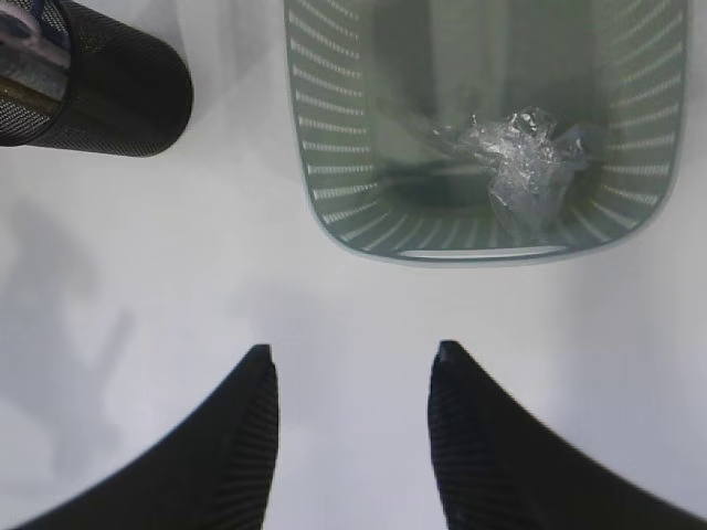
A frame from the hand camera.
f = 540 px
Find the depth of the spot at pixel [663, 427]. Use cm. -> 29.2 cm
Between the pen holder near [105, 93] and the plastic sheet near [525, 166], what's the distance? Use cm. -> 21.4 cm
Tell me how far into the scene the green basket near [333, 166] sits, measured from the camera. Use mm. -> 270 mm
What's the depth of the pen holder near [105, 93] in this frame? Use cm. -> 28.3 cm
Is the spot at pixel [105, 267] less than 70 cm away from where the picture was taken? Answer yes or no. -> Yes
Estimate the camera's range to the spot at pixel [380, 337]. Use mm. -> 332 mm
